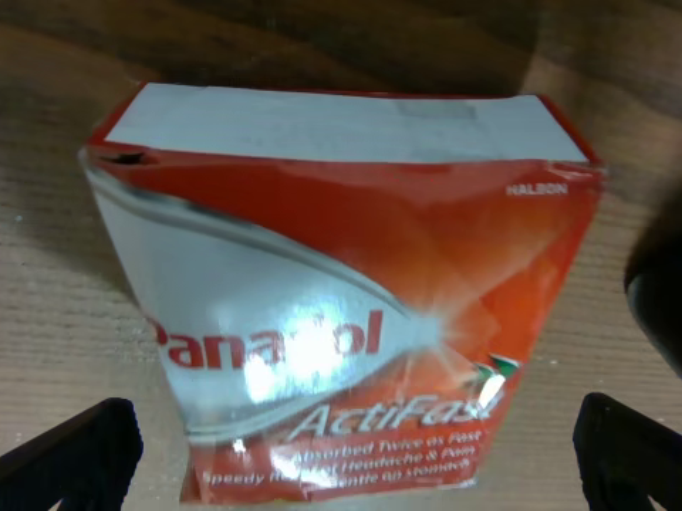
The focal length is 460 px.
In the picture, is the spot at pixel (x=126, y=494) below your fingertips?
Yes.
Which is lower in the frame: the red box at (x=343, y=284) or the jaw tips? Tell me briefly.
The jaw tips are lower in the frame.
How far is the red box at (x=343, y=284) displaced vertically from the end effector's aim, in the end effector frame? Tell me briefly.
It's 4.0 cm up.
